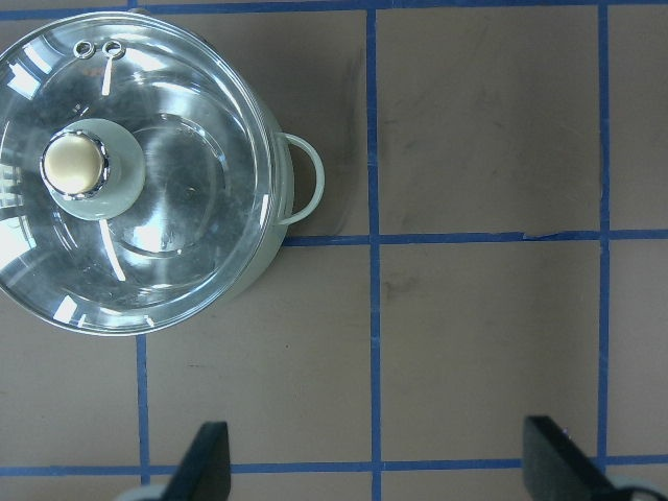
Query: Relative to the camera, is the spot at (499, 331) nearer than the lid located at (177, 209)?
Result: no
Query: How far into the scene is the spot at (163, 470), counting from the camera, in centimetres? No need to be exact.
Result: 51 centimetres
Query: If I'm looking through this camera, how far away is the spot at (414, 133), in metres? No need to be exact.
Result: 0.49 metres
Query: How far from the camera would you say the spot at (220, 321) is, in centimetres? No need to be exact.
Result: 50 centimetres
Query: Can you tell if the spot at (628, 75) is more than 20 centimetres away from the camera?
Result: yes
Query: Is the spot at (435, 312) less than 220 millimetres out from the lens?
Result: no
